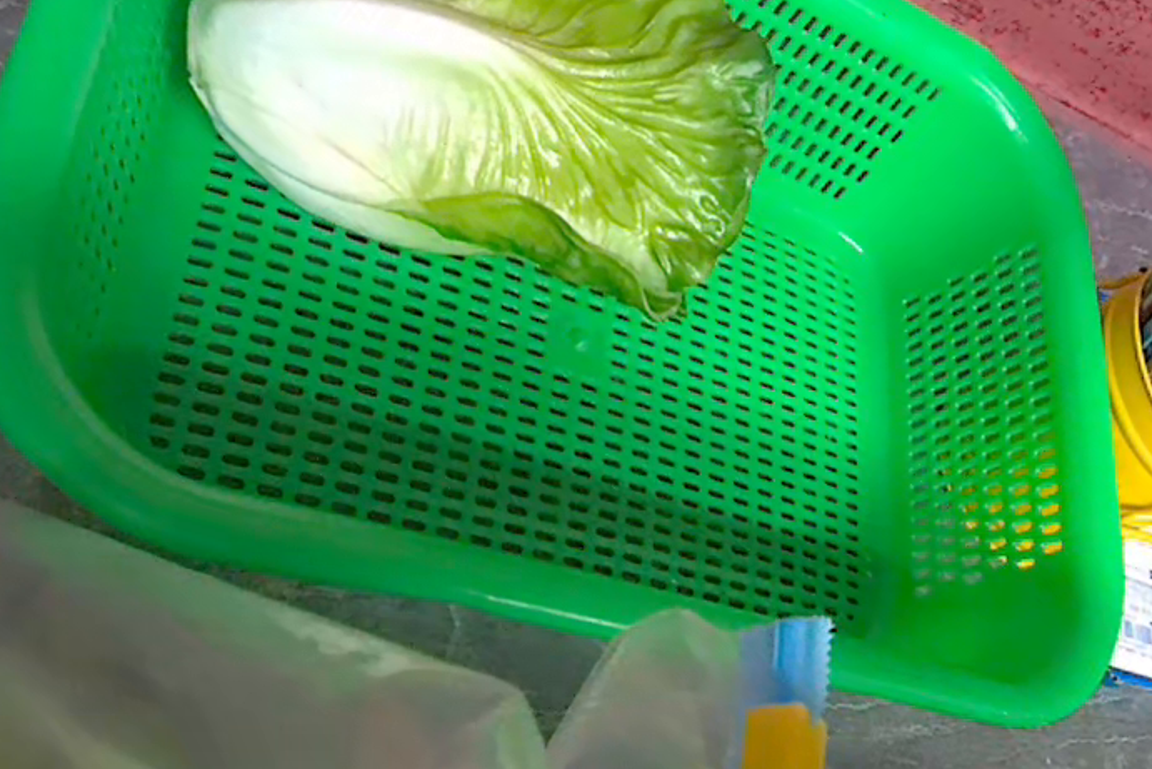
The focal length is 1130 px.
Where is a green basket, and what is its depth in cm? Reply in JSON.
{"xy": [302, 401], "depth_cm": 36.8}
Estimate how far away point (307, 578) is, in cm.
26.5
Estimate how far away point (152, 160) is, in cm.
35.5
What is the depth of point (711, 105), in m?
0.370
